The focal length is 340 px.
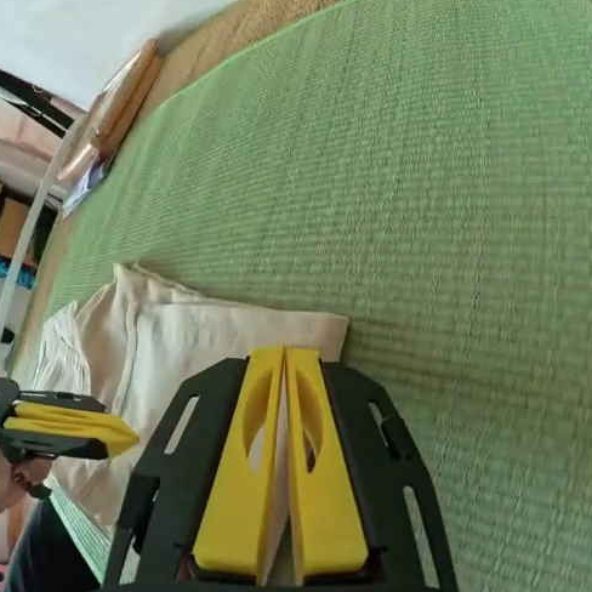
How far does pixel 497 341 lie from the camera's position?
0.664 ft

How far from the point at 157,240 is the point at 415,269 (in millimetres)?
423

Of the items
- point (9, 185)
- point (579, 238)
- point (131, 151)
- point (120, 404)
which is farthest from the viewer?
point (9, 185)

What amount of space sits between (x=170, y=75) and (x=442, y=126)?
86.6 cm

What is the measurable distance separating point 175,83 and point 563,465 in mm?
1015

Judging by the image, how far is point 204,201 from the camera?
471 millimetres

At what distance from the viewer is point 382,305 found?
261 mm

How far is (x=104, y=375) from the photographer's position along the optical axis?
44.2 centimetres

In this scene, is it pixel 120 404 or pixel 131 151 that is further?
pixel 131 151

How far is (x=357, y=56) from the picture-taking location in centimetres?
37.8

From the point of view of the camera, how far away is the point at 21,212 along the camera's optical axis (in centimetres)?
236.7

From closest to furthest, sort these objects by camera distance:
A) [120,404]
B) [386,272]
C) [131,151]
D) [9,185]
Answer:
1. [386,272]
2. [120,404]
3. [131,151]
4. [9,185]

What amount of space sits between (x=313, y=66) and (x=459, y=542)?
54.2cm

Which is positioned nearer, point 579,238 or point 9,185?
point 579,238

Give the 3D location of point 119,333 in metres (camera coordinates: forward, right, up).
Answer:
(0.448, -0.251, -0.046)

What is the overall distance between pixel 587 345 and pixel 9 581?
3.047 feet

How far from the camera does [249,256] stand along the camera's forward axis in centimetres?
37.1

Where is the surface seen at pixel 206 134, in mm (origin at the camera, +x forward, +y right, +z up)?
(542, -146, 277)

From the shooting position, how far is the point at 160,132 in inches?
27.50

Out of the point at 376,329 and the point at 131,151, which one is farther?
the point at 131,151

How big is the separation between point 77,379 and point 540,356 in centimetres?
60.9

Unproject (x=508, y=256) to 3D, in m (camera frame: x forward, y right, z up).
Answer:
(0.215, 0.148, 0.032)

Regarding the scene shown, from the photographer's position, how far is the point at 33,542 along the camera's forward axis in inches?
16.81
